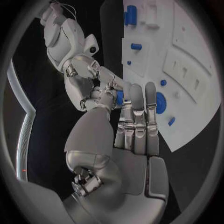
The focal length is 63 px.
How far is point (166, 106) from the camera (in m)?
0.150
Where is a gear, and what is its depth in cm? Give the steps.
Position in the image: (160, 103)
Opposite edges: (161, 93), (161, 113)
Apparent size = 113 - 93 = 20 px
Real size ≈ 5.0 cm
Distance from the camera = focal length * real size / apparent size = 63 * 5.0 / 20 = 15.8 cm
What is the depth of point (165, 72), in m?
0.123
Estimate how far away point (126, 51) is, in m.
0.216
